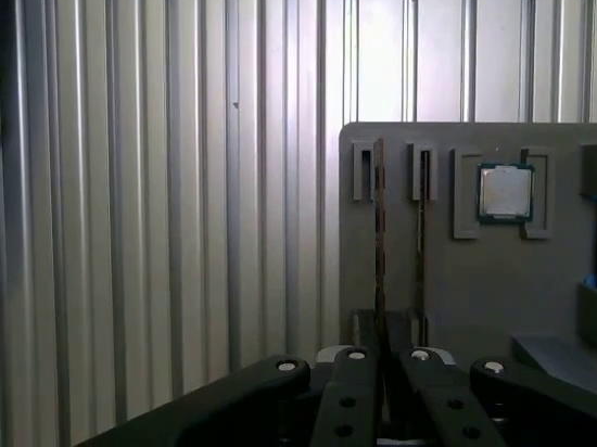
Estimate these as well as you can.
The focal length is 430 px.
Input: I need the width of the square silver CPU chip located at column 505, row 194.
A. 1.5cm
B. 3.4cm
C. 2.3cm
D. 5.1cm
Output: B
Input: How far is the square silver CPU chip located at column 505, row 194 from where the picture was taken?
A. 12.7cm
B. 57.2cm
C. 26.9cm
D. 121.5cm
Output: C
